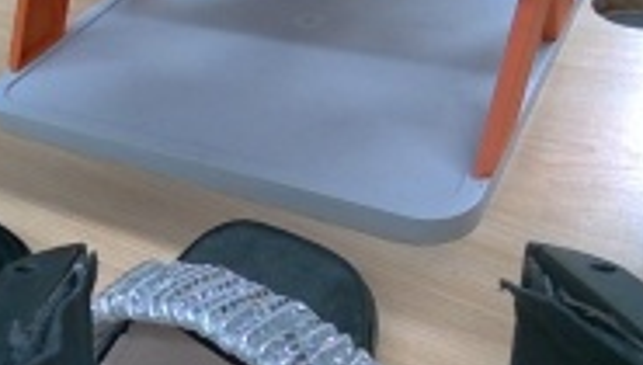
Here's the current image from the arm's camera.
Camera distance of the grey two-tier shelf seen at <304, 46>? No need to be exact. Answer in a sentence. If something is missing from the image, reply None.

It's about 38 centimetres away.

